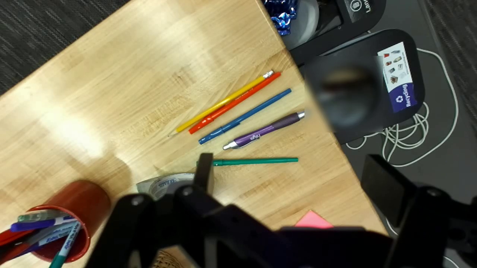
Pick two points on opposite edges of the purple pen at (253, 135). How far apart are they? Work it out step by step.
Actual size ≈ 12.7 cm
Edge pixels: (223, 149), (304, 113)
Size in the image = sqrt((304 - 223)^2 + (149 - 113)^2) = 89 px
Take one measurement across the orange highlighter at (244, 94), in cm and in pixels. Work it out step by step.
Actual size ≈ 15.2 cm
Edge pixels: (189, 132), (279, 72)
Size in the image = sqrt((279 - 189)^2 + (132 - 72)^2) = 108 px
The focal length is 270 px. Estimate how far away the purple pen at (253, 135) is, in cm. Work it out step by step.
Distance = focal length * actual size / size in the image = 270 * 12.7 / 89 = 38.5 cm
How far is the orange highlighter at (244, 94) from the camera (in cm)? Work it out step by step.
Distance = focal length * actual size / size in the image = 270 * 15.2 / 108 = 38.0 cm
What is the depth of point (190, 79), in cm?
37.7
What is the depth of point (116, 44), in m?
0.362
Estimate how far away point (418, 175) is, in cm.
152.6
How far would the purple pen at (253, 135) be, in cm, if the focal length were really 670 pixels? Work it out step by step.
Distance = focal length * actual size / size in the image = 670 * 12.7 / 89 = 95.6 cm
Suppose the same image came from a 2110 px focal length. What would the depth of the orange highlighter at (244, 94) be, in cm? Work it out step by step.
Distance = focal length * actual size / size in the image = 2110 * 15.2 / 108 = 297.0 cm
